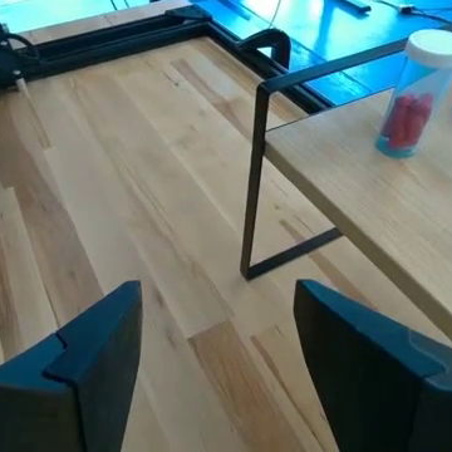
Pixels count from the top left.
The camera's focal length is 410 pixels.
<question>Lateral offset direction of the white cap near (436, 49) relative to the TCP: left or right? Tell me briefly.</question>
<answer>The white cap near (436, 49)? right.</answer>
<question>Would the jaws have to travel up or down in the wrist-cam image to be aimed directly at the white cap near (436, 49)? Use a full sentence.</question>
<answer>It has to go up to point at the white cap near (436, 49).</answer>
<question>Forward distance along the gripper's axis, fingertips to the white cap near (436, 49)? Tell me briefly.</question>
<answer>0.110 m or so.</answer>
